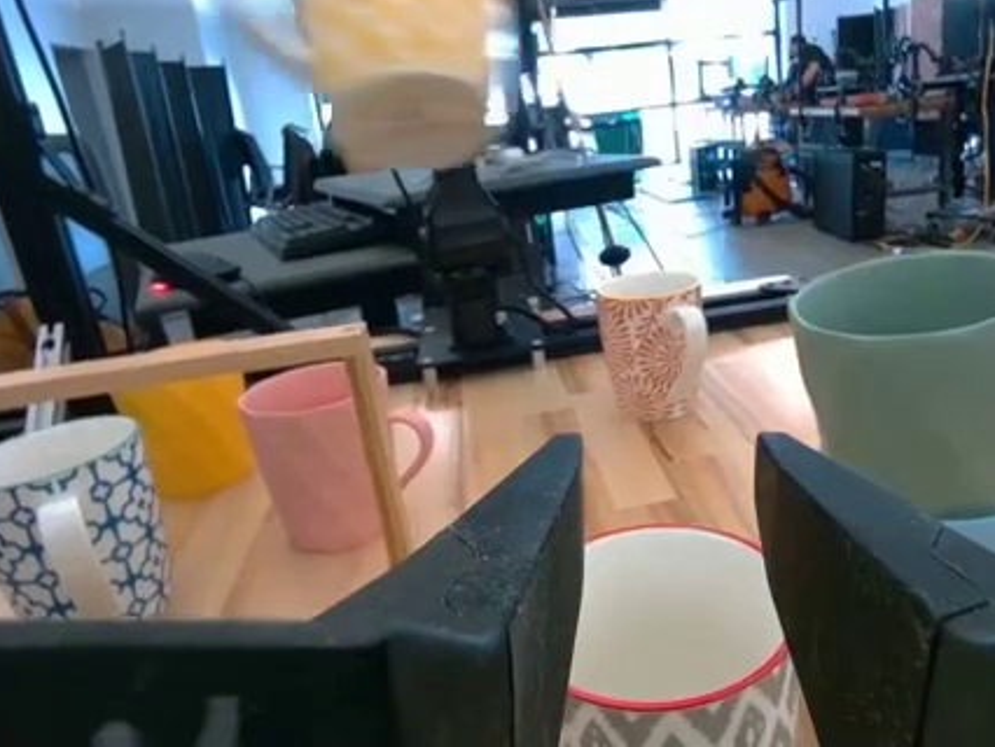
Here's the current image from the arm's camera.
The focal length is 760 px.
Relative to the handle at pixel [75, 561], does the gripper go toward or away from it when sliding slightly right in the camera's view? away from
Adding atmospheric haze in post, where far objects fade toward gray, which of the red-rimmed white mug at pixel [683, 666] or the handle would fade more toward gray? the handle
Reading the scene right to left like a line of text, which comes first, the red-rimmed white mug at pixel [683, 666] or the handle? the red-rimmed white mug
If a sheet were pulled sideways across the picture so it covered the green mug at pixel [935, 412] before the red-rimmed white mug at pixel [683, 666], which side would it come from, left or right? right
If the green mug at pixel [935, 412] rolls and bumps the grey-patterned mug at pixel [54, 491], does the grey-patterned mug at pixel [54, 491] get pushed right or left as the camera sees it? left
From the wrist camera's view, if the gripper slides right, is it moving away from or toward the grey-patterned mug at pixel [54, 491]? away from
